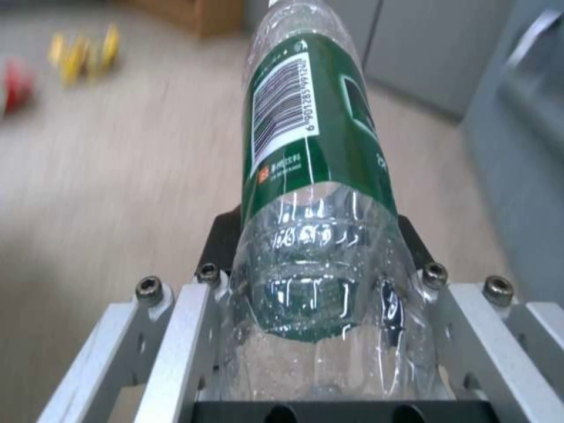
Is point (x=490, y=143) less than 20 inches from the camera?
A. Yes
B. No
B
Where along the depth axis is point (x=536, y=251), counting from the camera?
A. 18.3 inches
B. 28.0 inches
A
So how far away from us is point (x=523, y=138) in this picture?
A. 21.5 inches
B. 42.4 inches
A
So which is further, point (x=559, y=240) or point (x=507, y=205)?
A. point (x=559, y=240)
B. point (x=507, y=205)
B
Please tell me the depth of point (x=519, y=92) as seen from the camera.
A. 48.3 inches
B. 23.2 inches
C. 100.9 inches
B
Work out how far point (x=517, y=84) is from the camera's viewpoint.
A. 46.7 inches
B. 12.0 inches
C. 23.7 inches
C
